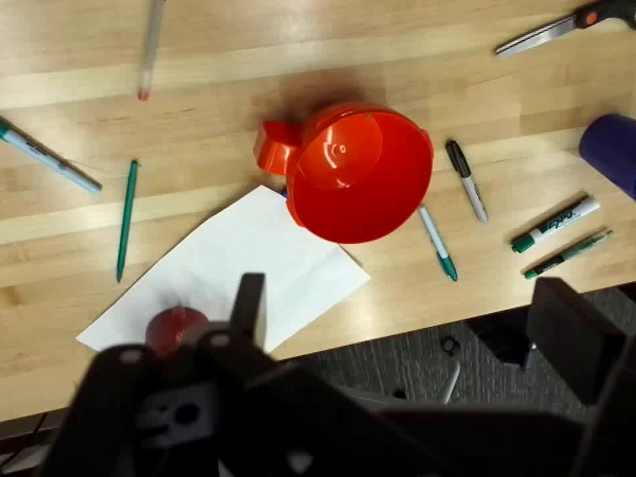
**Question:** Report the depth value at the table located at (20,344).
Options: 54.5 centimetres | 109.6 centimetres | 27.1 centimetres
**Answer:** 54.5 centimetres

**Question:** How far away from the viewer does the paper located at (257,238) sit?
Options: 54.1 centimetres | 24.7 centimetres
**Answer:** 54.1 centimetres

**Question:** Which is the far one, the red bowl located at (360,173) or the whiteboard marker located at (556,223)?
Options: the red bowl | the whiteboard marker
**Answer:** the whiteboard marker

